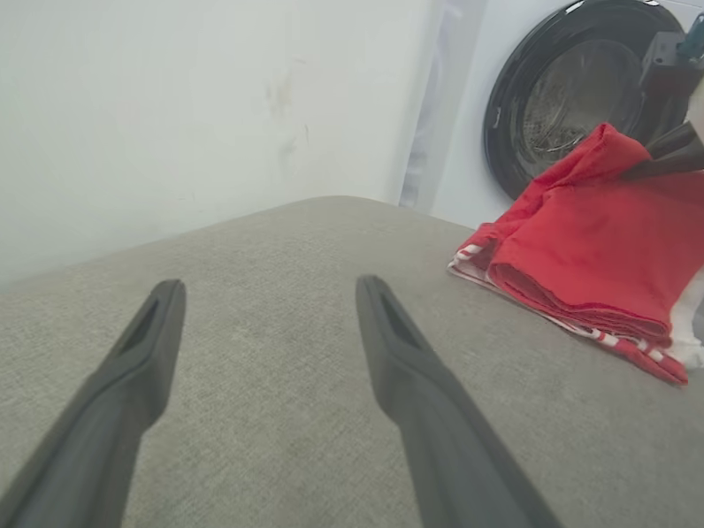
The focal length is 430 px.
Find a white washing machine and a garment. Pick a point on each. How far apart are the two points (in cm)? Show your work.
White washing machine: pixel (567, 87), depth ≈ 94.8 cm
Garment: pixel (596, 238), depth ≈ 33.7 cm
Gap across the image ≈ 51.8 cm
Depth gap = 94.8 - 33.7 = 61.1 cm
Total distance = √(gap across the image² + depth gap²) = √(51.8² + 61.1²) = 80.1 cm
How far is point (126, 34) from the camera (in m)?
0.49
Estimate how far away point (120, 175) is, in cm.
54.0
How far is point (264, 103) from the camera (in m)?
0.69
